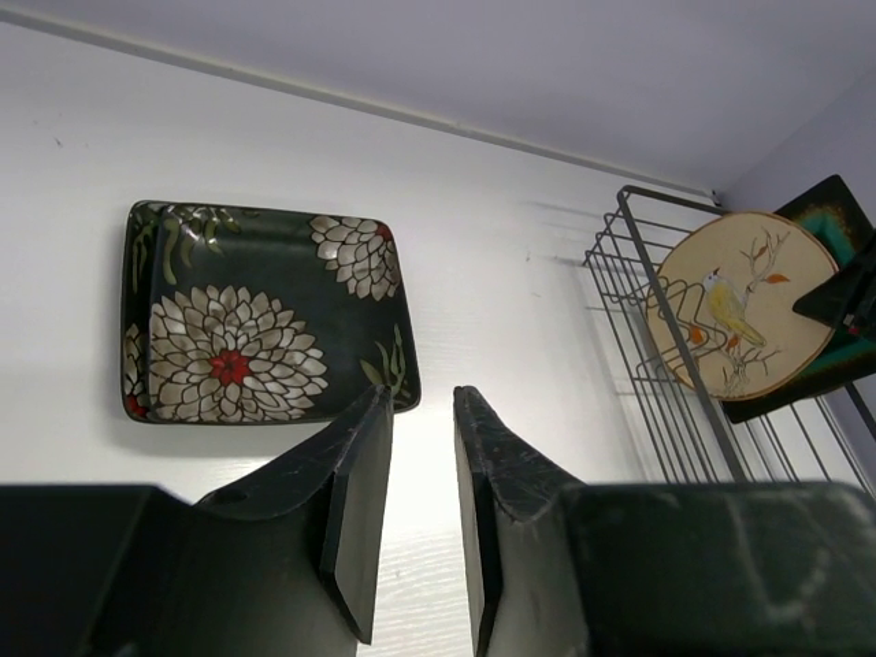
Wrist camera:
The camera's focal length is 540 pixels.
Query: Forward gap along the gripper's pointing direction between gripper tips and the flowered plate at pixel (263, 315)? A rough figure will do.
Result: 19 centimetres.
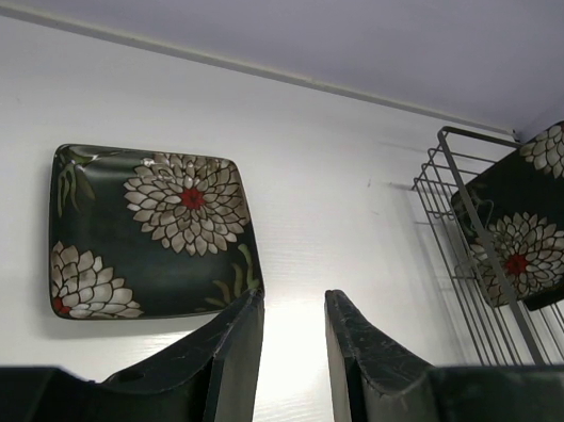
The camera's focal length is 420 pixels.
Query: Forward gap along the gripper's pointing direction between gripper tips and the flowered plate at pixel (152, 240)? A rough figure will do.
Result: 18 centimetres.
